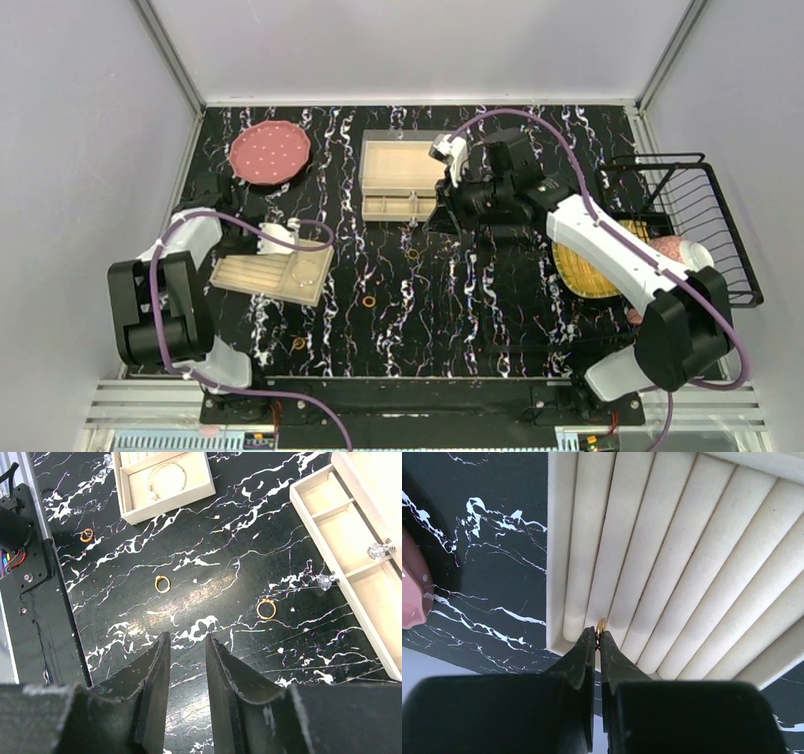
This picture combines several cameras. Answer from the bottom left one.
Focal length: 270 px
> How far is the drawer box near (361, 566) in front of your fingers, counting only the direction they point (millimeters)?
136 mm
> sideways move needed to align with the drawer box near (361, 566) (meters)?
right 0.186 m
